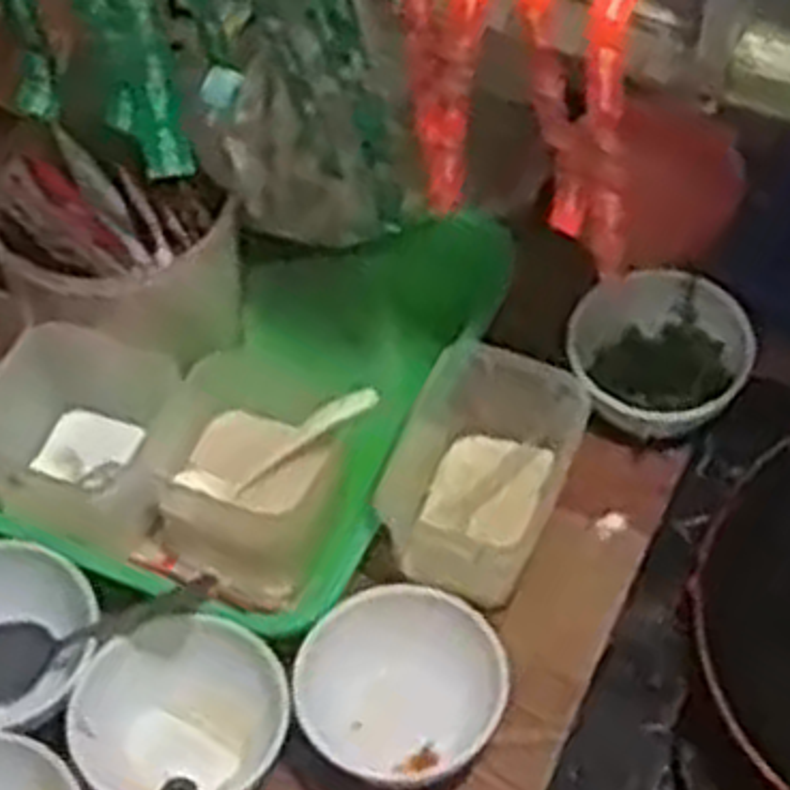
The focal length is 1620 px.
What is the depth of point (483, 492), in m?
0.756
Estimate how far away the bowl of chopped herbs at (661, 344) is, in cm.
83.9
